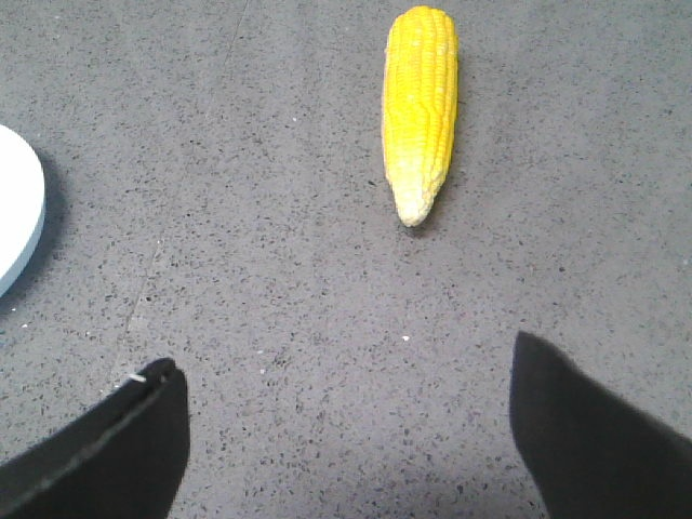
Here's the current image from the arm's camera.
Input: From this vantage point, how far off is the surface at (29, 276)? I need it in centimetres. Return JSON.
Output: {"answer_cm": 30.4}
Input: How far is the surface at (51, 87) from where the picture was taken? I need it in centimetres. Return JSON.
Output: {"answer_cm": 40.1}
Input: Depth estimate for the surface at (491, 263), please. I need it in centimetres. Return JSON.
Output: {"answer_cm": 31.2}
